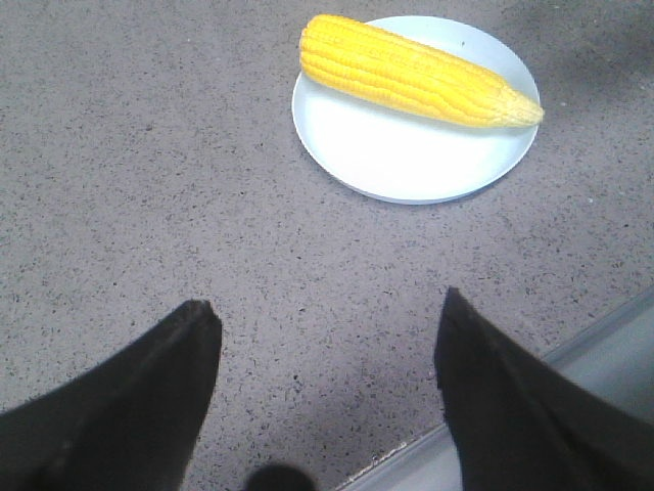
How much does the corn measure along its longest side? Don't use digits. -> Eighteen centimetres.
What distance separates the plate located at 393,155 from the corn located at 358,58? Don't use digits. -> Seven centimetres.
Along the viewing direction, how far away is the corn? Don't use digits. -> Thirty-six centimetres.
